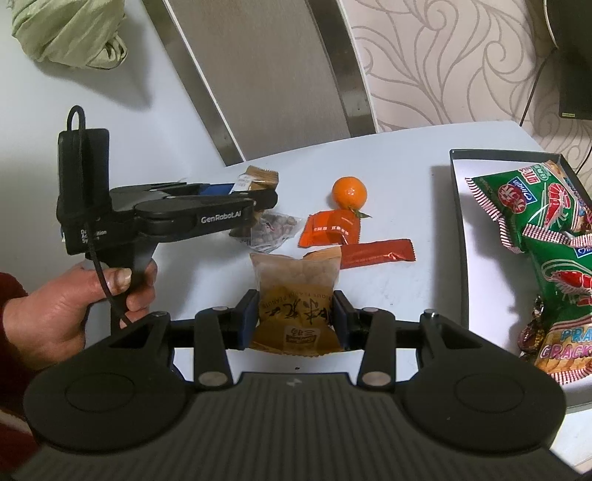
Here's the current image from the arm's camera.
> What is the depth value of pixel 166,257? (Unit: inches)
16.5 inches
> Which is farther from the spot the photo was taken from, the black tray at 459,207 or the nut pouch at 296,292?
the black tray
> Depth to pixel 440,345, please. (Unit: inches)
2.6 inches
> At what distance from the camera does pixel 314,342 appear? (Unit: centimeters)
12.6 centimeters
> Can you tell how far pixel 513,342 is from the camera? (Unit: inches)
6.2 inches
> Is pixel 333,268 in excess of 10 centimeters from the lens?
yes
